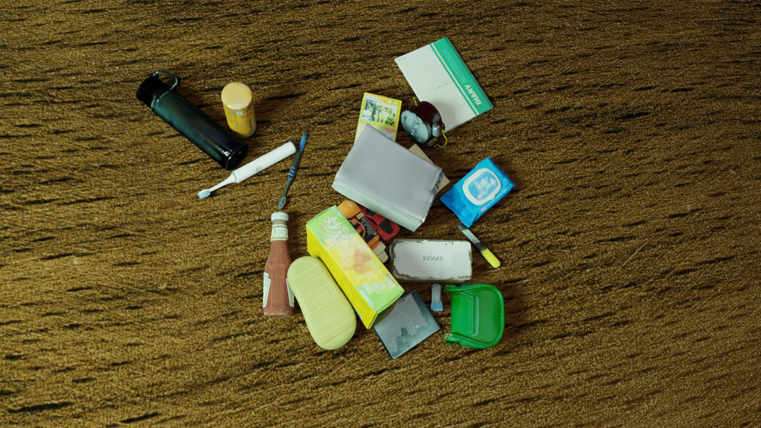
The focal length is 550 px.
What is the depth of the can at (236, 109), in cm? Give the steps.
Edges: (234, 82), (244, 137)
Physical size ≈ 11.4 cm
Size in the image = √((244 − 234)² + (137 − 82)²) = 56 px
Distance from the camera = focal length × physical size / size in the image = 550 × 11.4 / 56 = 112.0 cm
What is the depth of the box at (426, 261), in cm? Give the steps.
Edges: (390, 260), (471, 262)
Physical size ≈ 16.9 cm
Size in the image = √((471 − 390)² + (262 − 260)²) = 81 px
Distance from the camera = focal length × physical size / size in the image = 550 × 16.9 / 81 = 114.8 cm
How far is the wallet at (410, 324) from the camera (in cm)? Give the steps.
Edges: (380, 339), (428, 308)
Physical size ≈ 11.5 cm
Size in the image = √((428 − 380)² + (339 − 308)²) = 57 px
Distance from the camera = focal length × physical size / size in the image = 550 × 11.5 / 57 = 111.0 cm
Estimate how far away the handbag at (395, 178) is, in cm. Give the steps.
Edges: (347, 155), (431, 205)
Physical size ≈ 20.1 cm
Size in the image = √((431 − 347)² + (205 − 155)²) = 98 px
Distance from the camera = focal length × physical size / size in the image = 550 × 20.1 / 98 = 112.8 cm
